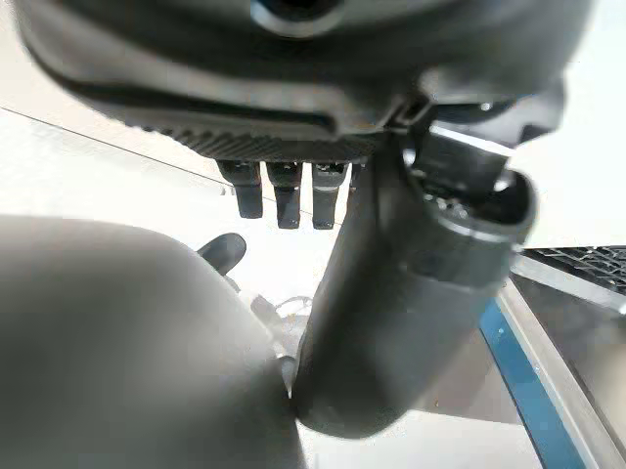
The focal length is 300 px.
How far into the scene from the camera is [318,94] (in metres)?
0.05

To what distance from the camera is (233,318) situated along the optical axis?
0.09 meters

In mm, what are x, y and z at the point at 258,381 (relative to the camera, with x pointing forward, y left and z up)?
(80, 18, -35)

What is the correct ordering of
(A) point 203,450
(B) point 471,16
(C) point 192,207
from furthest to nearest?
1. (C) point 192,207
2. (A) point 203,450
3. (B) point 471,16

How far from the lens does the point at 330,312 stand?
0.07 meters

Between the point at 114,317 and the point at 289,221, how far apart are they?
0.387 feet

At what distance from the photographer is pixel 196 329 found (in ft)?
0.24

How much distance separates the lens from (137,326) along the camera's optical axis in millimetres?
64

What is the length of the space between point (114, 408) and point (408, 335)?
5.6 centimetres

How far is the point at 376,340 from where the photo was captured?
0.219ft

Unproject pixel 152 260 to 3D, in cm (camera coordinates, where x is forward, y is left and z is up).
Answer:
(8.1, 4.7, -0.3)

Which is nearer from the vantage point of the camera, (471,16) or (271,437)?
(471,16)

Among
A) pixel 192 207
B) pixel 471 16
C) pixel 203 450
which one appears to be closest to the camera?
pixel 471 16

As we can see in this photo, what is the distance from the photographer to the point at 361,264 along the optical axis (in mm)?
61

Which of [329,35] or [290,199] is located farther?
[290,199]

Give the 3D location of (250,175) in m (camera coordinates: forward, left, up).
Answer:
(0.127, 0.032, 0.031)

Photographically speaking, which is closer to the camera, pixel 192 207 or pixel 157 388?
pixel 157 388

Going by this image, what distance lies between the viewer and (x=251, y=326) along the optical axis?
0.302 ft

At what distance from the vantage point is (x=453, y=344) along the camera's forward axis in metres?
0.07

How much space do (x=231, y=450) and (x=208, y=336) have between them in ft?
0.08

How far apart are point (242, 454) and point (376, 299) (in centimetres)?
4.7

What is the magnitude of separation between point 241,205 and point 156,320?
0.10 meters
